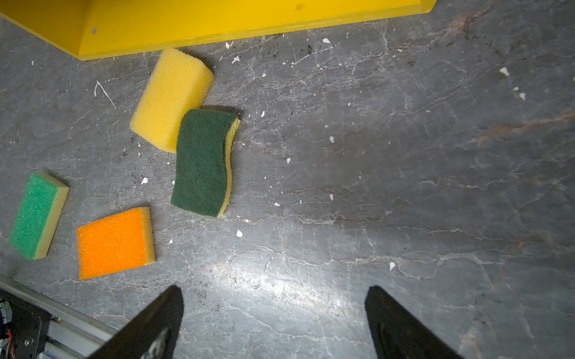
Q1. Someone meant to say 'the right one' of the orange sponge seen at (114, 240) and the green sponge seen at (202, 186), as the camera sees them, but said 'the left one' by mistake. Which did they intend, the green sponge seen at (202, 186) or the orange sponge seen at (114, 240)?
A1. the green sponge

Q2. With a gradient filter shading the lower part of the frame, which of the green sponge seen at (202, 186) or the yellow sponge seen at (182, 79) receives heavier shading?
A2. the green sponge

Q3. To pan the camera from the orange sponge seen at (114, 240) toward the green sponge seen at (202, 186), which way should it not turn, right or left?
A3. left

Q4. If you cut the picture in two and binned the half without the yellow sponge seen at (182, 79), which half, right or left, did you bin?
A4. right

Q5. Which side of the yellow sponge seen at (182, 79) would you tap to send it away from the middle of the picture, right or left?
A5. right

